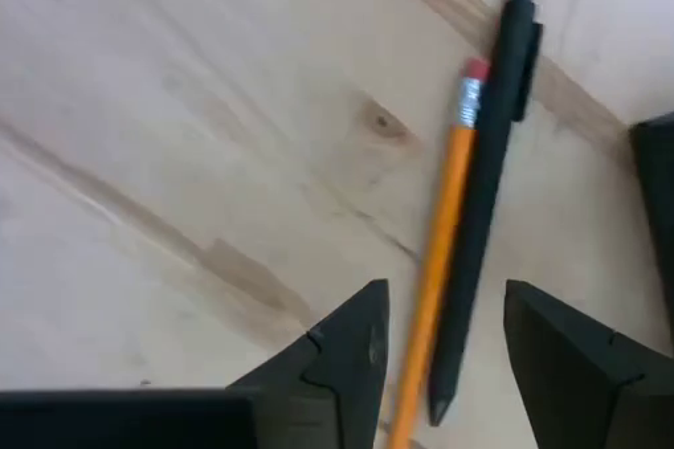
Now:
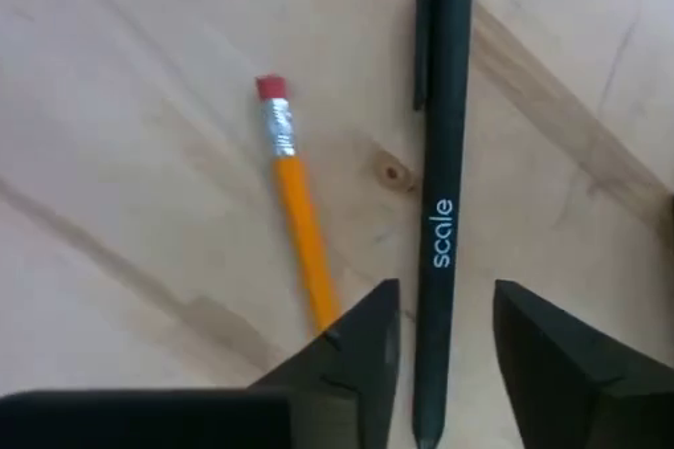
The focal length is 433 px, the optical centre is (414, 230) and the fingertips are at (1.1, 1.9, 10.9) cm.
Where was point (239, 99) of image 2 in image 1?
[241, 57]
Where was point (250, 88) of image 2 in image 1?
[252, 45]
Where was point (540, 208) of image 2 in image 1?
[514, 146]
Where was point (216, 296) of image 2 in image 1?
[232, 239]
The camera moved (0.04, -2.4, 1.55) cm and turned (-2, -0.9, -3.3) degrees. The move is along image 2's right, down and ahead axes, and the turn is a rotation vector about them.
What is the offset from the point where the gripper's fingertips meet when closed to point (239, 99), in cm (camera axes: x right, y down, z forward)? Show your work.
In image 1: (241, 57)
Lens distortion: small
Without the rotation = (241, 57) rotated by (2, 0.9, 3.3) degrees = (257, 31)
Parallax in y = 31 - 99 = -68 px
Pixels from centre = 31 - 230 = -199 px
Depth = (focal length * move down - pixels from centre * move ahead) / parallax = (433 * (-2.4) - (-199) * 1.55) / (-68) = (-1039.2 - (-308.45)) / (-68) = -730.75 / (-68) = 10.7 cm
Right of the camera = (x - centre x) * depth / focal length = (239 - 414) * 10.7 / 433 = -4.3 cm
Down from the camera = (y - centre y) * depth / focal length = (99 - 230) * 10.7 / 433 = -3.2 cm
Offset = (right, down, depth) - fingertips = (-4.3, -3.2, 10.7) - (1.1, 1.9, 10.9) = (-5.4, -5.1, -0.2) cm
If I closed now, would that point be between the fingertips? no
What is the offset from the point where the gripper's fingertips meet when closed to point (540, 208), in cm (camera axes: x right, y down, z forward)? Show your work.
In image 1: (514, 146)
Lens distortion: small
Without the rotation = (514, 146) rotated by (2, 0.9, 3.3) degrees = (527, 136)
Parallax in y = 136 - 208 = -72 px
Pixels from centre = 136 - 230 = -94 px
Depth = (focal length * move down - pixels from centre * move ahead) / parallax = (433 * (-2.4) - (-94) * 1.55) / (-72) = (-1039.2 - (-145.7)) / (-72) = -893.5 / (-72) = 12.4 cm
Right of the camera = (x - centre x) * depth / focal length = (540 - 414) * 12.4 / 433 = 3.6 cm
Down from the camera = (y - centre y) * depth / focal length = (208 - 230) * 12.4 / 433 = -0.6 cm
Offset = (right, down, depth) - fingertips = (3.6, -0.6, 12.4) - (1.1, 1.9, 10.9) = (2.5, -2.5, 1.5) cm
If I closed now, would that point be between the fingertips? no
